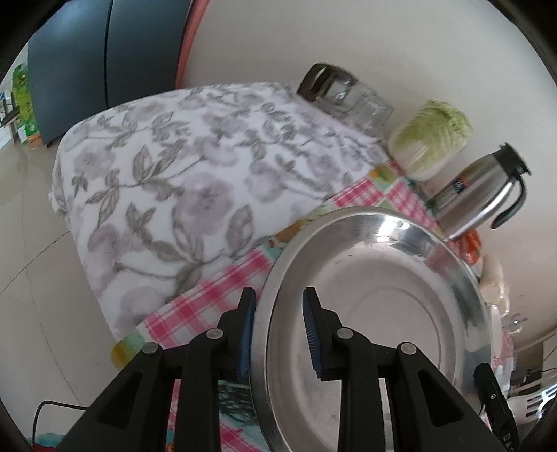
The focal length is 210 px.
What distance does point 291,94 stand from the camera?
0.413 m

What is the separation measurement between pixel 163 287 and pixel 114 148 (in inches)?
7.63

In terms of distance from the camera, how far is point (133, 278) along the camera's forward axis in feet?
0.467

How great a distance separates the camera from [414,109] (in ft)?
1.391

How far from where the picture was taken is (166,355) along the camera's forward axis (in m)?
0.064

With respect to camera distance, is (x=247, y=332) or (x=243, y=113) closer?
(x=247, y=332)

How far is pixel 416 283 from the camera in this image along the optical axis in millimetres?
166

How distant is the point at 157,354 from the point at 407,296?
0.613 feet

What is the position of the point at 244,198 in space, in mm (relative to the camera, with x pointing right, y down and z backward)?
(-35, -43, -220)

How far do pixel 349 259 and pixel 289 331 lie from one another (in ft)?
0.257

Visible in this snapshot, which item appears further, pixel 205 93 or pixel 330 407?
pixel 205 93

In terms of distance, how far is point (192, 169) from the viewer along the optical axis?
0.216 meters

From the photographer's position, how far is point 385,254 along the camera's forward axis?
6.87 inches

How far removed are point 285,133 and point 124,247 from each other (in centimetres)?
28.3

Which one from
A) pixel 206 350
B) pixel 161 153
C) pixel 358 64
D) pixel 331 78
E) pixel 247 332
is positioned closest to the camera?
pixel 206 350

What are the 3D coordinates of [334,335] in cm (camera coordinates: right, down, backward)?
(2.1, 3.6, -7.1)

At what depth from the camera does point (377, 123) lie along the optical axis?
41.2 centimetres

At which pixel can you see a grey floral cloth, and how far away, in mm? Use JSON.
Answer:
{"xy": [181, 181], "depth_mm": 204}
